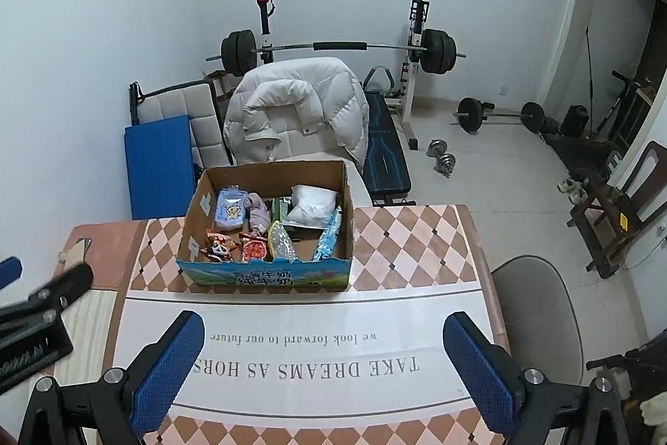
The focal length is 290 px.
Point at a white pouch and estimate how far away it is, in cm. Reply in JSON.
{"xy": [313, 200], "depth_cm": 62.1}
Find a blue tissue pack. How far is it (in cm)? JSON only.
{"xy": [230, 205], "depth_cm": 66.2}
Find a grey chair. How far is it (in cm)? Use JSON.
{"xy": [536, 315], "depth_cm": 44.5}
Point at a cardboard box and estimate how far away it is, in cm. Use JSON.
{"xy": [194, 231], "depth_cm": 58.8}
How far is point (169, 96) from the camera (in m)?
1.01
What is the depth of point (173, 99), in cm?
101.4
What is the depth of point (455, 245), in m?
0.63
